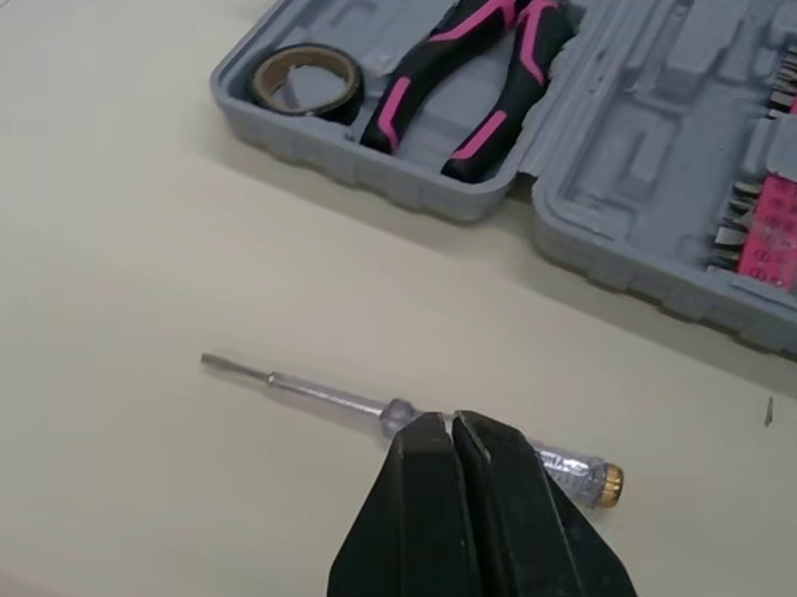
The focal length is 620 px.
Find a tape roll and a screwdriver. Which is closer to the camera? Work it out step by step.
Tape roll: at (268, 75), depth ≈ 23.8 cm
Screwdriver: at (590, 481), depth ≈ 17.2 cm
Depths: 17.2 < 23.8
Answer: screwdriver
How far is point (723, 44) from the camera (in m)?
0.234
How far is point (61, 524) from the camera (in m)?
0.177
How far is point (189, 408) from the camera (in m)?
0.193
